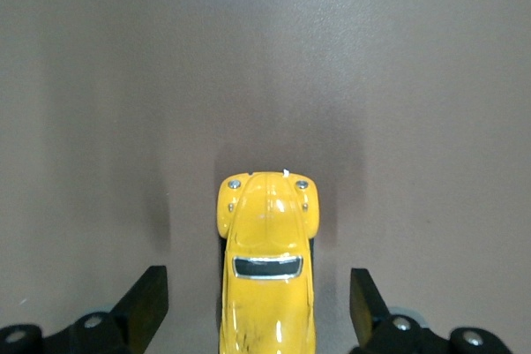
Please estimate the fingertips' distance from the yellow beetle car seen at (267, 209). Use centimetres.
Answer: 4.4
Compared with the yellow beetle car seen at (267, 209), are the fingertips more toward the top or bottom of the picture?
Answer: bottom
